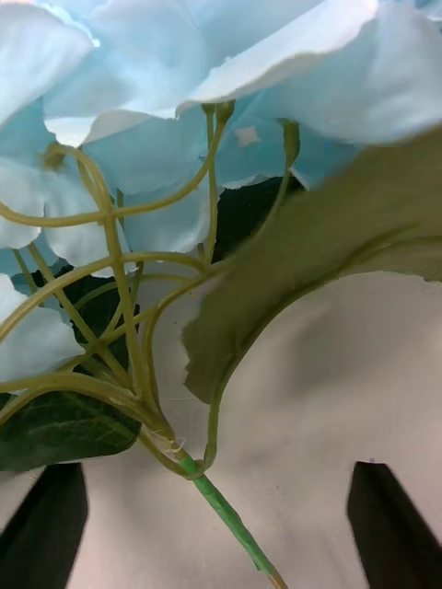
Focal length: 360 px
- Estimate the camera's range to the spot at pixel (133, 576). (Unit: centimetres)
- about 12.3 centimetres
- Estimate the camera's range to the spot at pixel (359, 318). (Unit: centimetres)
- about 13.0 centimetres
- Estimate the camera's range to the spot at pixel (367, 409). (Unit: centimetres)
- about 12.8 centimetres
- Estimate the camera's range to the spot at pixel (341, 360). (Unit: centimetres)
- about 12.9 centimetres
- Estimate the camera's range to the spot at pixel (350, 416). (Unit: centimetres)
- about 12.7 centimetres
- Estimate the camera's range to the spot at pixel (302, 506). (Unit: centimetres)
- about 12.5 centimetres
